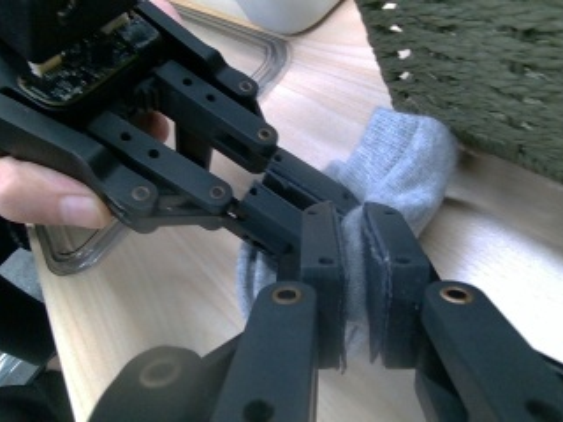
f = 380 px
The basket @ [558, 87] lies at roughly 9.7cm from the camera.
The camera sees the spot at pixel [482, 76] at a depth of 11.6cm.
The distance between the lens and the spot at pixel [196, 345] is 16.6cm.
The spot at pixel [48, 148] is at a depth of 11.7cm.
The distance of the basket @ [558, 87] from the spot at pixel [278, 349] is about 10.1cm.
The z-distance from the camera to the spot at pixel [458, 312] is 6.1cm.
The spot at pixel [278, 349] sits 5.6cm from the camera.
